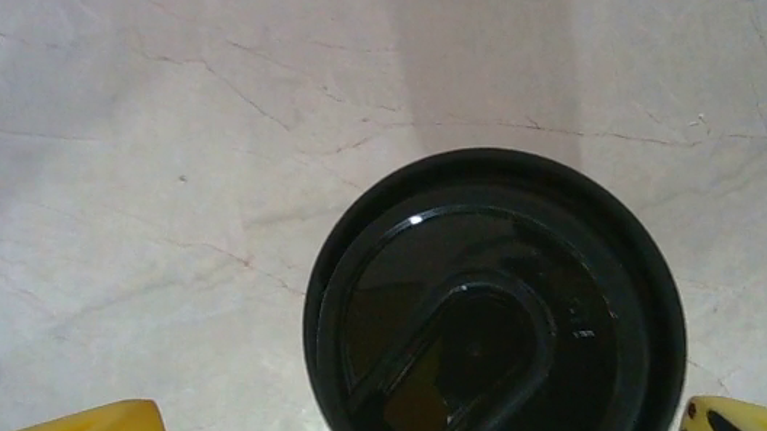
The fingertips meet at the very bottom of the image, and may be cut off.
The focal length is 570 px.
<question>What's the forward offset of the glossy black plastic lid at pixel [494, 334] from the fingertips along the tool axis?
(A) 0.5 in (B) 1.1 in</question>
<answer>(B) 1.1 in</answer>
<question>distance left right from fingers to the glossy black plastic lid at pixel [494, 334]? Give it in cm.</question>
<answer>1.6 cm to the right.</answer>
